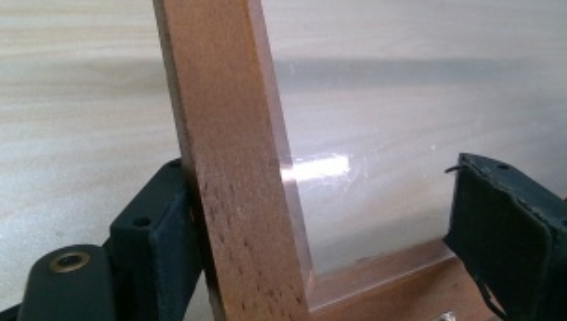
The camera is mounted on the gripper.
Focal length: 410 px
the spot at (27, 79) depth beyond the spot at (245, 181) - 7.0 centimeters
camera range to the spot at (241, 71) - 8.1 centimeters
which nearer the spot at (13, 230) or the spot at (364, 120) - the spot at (13, 230)
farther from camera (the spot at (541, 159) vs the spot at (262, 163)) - the spot at (541, 159)
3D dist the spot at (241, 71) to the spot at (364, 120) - 12.8 centimeters
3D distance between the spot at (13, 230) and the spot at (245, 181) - 8.5 centimeters
